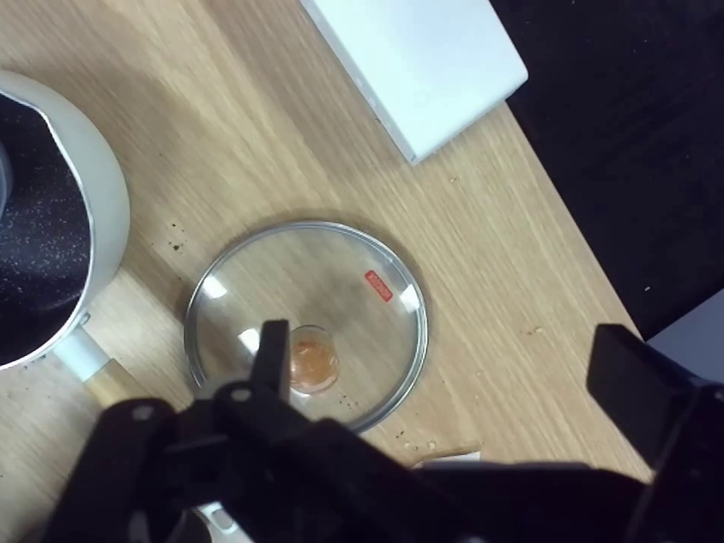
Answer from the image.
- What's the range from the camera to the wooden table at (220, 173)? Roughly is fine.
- 35cm
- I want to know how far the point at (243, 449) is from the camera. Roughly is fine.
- 10cm
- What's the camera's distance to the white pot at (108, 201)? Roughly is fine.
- 30cm
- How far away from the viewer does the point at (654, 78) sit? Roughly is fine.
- 121cm
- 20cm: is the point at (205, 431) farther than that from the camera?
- no
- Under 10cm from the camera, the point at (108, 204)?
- no
